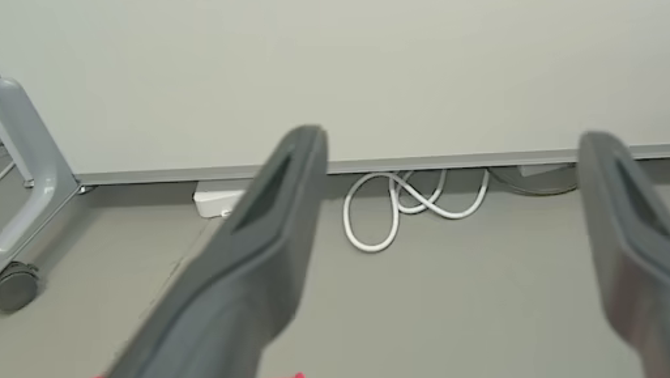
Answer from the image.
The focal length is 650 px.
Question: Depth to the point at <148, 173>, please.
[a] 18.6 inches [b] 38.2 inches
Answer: [b]

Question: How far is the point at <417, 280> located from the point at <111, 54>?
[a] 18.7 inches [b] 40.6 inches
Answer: [a]

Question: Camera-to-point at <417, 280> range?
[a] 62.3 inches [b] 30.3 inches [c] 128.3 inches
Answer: [b]

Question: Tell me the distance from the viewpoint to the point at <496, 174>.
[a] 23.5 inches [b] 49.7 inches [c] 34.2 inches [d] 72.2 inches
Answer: [c]

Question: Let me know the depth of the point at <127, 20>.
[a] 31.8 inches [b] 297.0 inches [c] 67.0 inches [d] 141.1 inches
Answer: [a]

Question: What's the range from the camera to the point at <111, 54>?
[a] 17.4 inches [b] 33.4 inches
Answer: [b]

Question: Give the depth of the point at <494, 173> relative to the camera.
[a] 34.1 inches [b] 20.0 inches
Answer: [a]

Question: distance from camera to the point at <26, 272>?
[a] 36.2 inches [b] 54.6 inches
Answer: [a]

